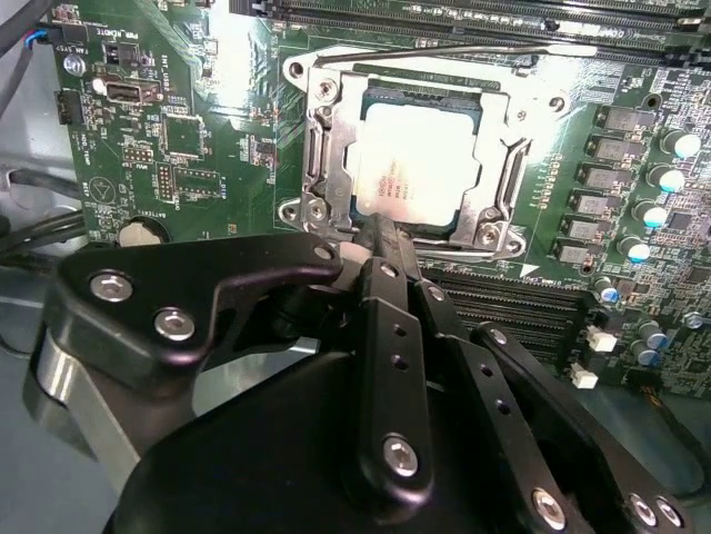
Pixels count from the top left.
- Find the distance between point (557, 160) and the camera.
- Roughly 6.6 inches from the viewpoint.
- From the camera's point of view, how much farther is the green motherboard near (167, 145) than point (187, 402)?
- 4.4 inches farther.
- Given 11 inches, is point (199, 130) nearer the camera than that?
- yes
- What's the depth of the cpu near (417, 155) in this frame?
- About 6.5 inches.
